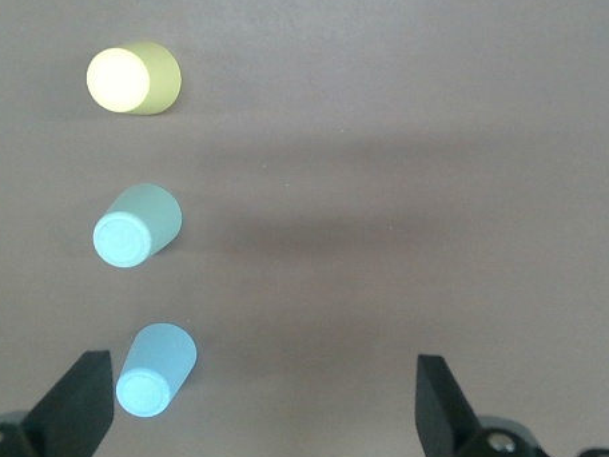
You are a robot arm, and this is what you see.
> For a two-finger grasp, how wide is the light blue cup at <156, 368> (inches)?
2.6 inches
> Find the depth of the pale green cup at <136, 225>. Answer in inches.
18.9 inches
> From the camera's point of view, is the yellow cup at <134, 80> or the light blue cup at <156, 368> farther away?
the light blue cup
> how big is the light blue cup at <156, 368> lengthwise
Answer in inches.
4.0 inches
